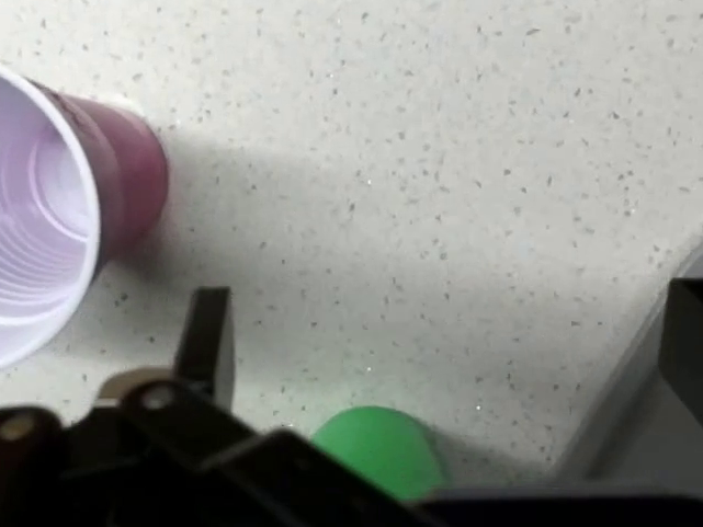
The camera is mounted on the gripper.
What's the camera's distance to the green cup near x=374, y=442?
~29.9cm.
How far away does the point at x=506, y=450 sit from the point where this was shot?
~34.0cm.
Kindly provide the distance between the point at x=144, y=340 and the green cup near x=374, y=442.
~11.1cm.
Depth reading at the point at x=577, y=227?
~31.9cm.
